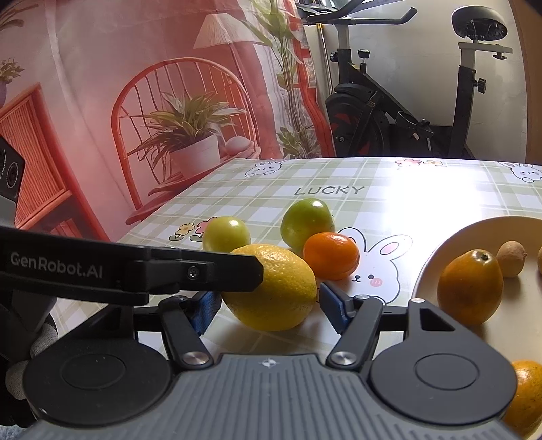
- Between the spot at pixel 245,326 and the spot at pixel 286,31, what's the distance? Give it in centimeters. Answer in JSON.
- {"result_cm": 104.8}
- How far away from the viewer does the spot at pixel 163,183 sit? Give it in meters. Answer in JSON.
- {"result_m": 0.620}
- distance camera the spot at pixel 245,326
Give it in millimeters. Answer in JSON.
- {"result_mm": 176}
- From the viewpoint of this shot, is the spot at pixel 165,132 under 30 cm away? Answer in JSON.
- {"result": false}
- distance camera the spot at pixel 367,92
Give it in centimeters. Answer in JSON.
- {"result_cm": 93.3}
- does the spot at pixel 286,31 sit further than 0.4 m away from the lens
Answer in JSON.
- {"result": true}
